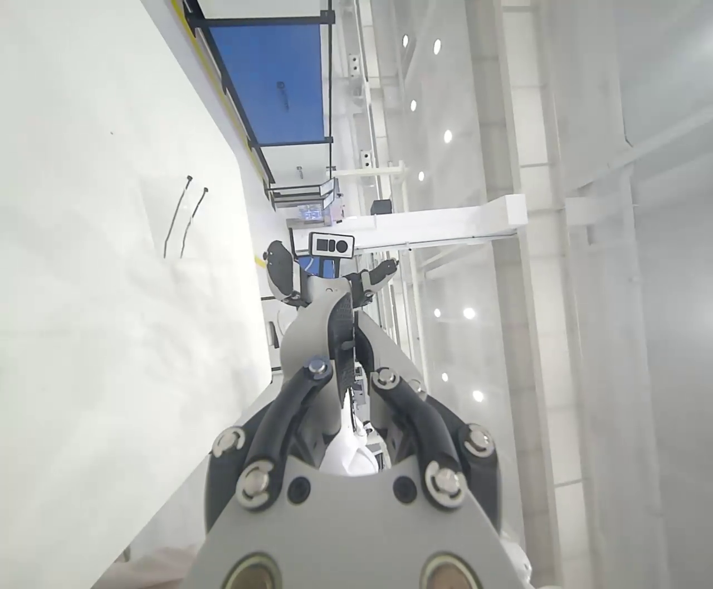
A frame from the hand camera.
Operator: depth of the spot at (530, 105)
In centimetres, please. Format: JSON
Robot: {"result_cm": 262.8}
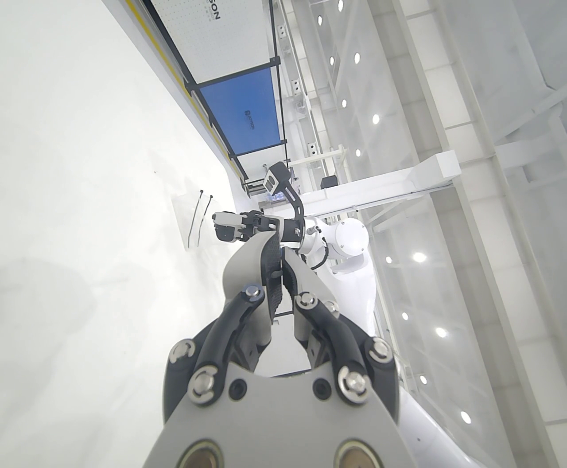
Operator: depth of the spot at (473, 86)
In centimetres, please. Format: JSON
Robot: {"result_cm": 229.5}
